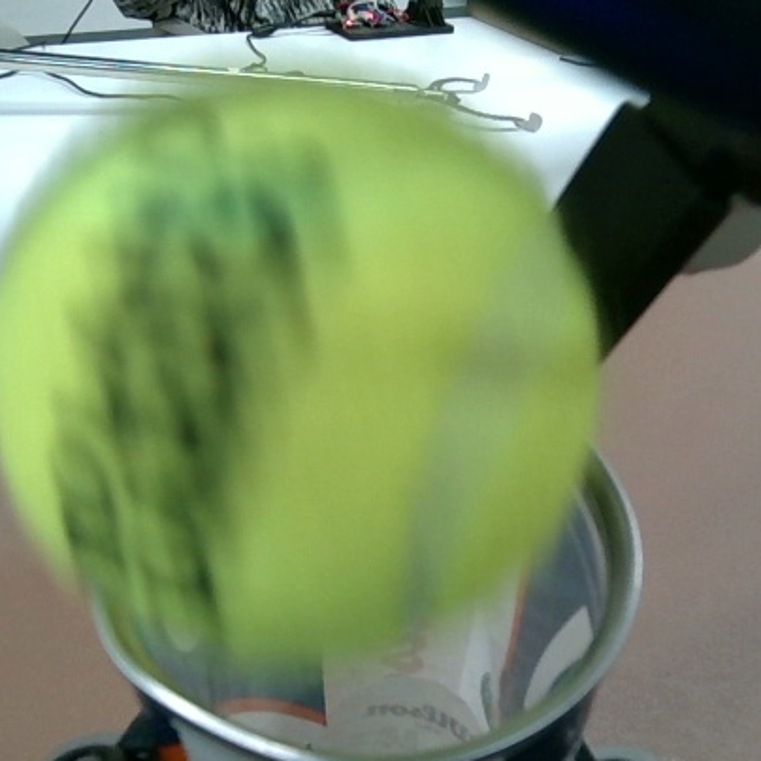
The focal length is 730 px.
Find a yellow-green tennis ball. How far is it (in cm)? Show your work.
Pixel: (294, 355)
Opposite edges: (294, 87), (294, 658)
Apparent size = 658 - 87 = 571 px
True size ≈ 6.6 cm
Depth = focal length · true size / apparent size = 730 · 6.6 / 571 = 8.4 cm
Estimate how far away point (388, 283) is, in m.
0.081
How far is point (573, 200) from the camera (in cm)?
12.0
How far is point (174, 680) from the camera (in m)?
0.098
